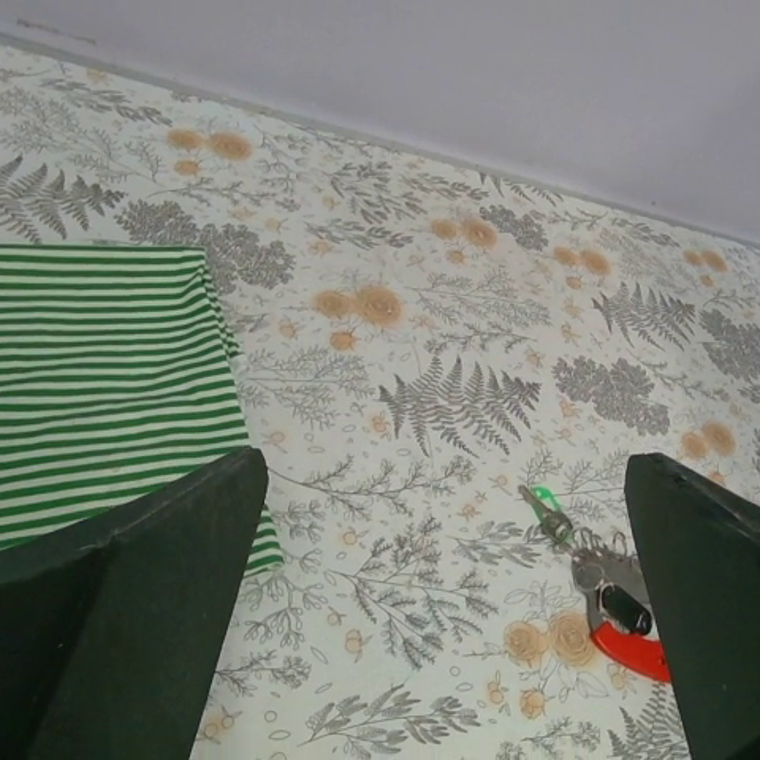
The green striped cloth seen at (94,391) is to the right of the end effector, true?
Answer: no
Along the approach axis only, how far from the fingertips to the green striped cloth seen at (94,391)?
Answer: 172 mm
